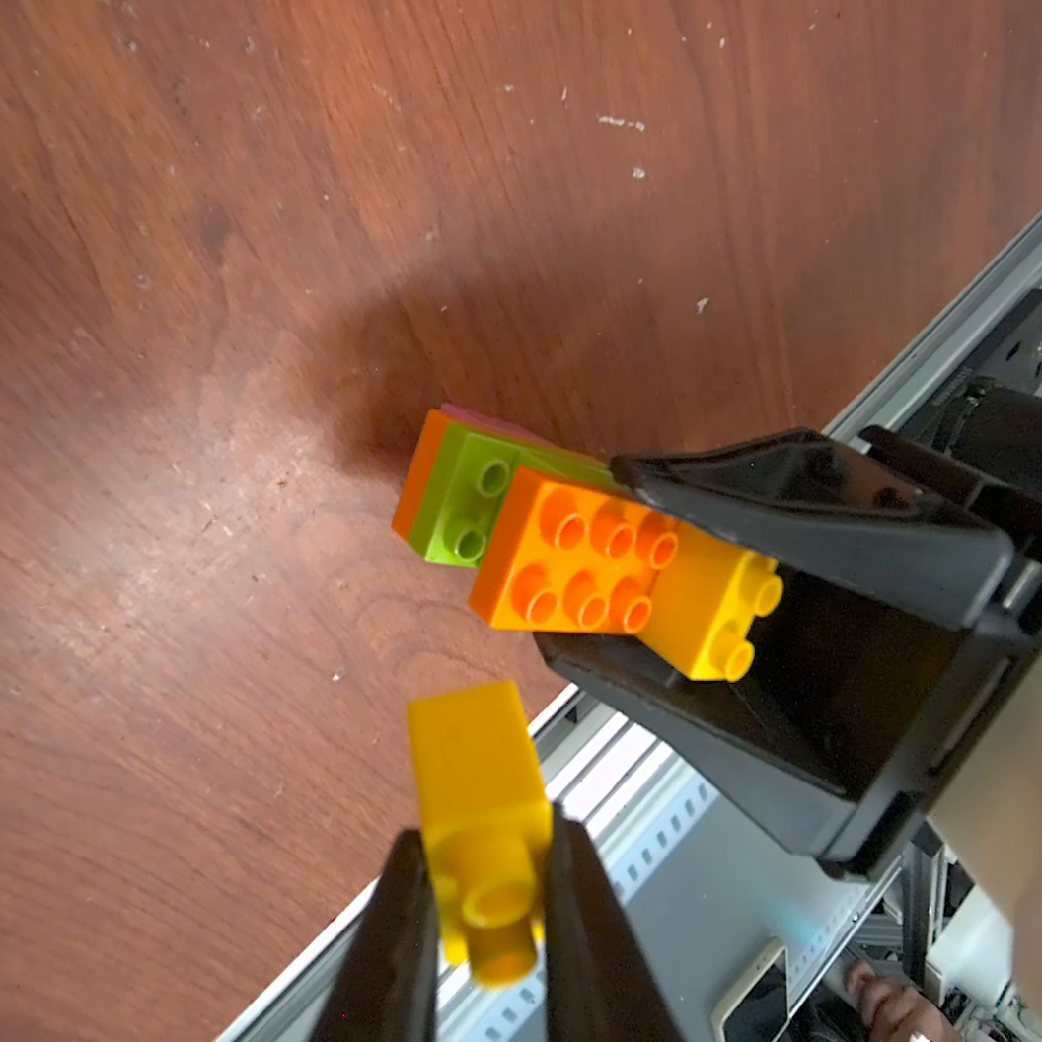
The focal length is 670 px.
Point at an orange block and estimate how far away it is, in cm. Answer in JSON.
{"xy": [577, 555], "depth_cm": 14.2}
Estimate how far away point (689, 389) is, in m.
0.255
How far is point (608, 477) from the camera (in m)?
0.158
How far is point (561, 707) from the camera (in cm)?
28.1
